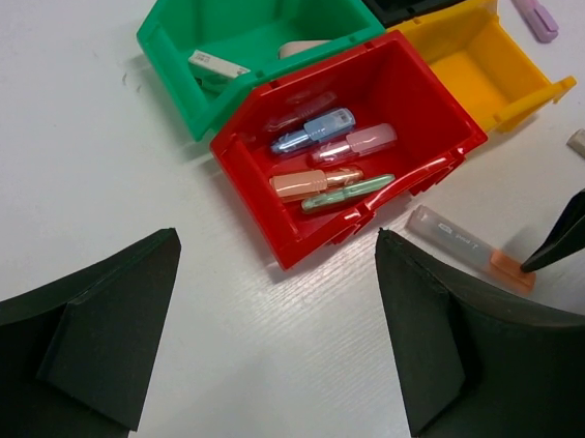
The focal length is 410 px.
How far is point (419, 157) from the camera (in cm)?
36.4
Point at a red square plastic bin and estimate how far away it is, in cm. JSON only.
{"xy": [381, 78], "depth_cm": 36.5}
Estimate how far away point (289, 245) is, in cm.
29.2
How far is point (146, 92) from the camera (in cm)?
37.0
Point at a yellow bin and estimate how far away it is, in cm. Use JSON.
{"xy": [493, 80], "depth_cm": 44.8}
